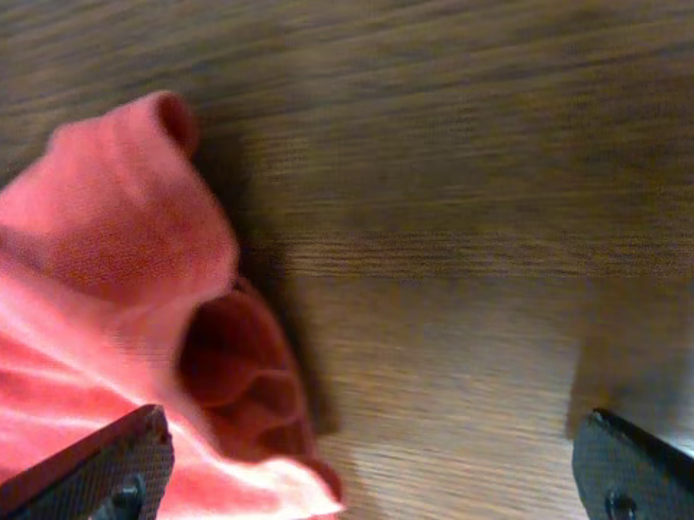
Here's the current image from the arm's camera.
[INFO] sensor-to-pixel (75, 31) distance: 4.9 inches
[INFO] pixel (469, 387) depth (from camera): 4.1 inches
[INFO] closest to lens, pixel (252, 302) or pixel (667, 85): pixel (667, 85)
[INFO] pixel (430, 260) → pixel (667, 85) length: 2.0 inches
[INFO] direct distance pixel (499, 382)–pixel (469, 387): 0.3 inches
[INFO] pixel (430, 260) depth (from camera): 3.9 inches
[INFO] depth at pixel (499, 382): 3.9 inches
